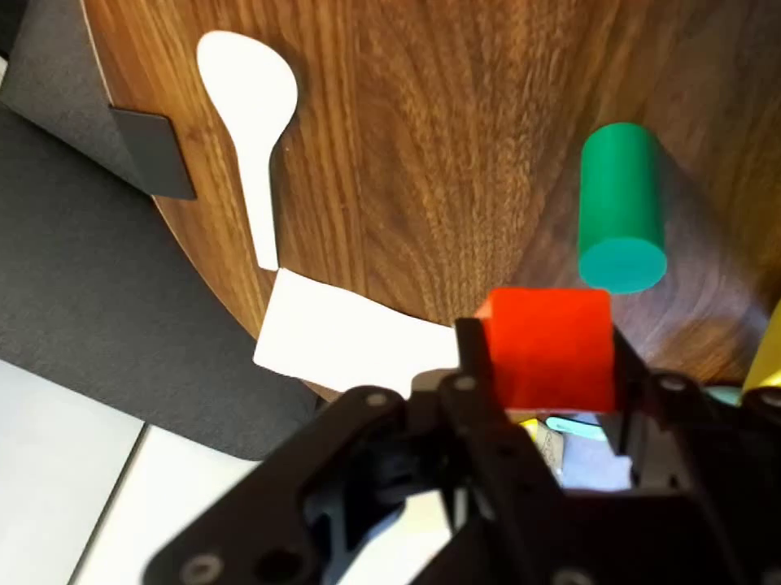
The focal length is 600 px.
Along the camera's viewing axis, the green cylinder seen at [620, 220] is 8 in out.
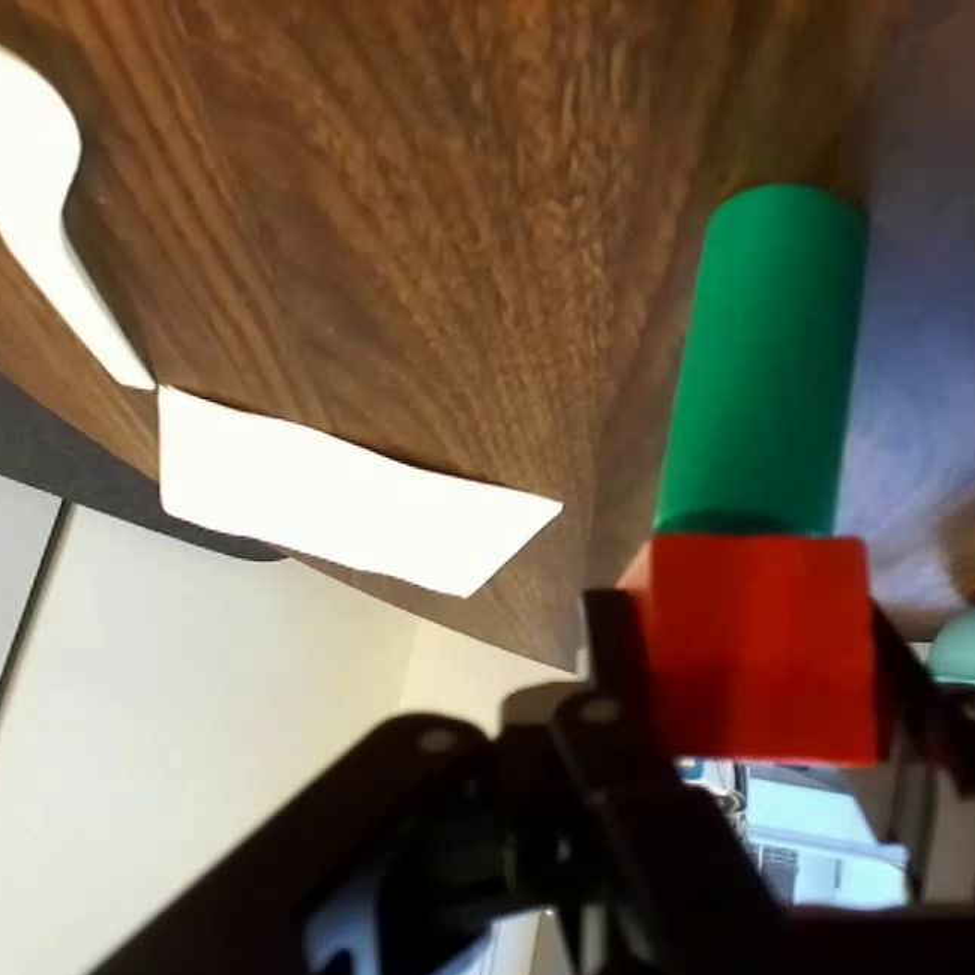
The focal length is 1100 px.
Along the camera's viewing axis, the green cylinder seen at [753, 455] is 7 in out.
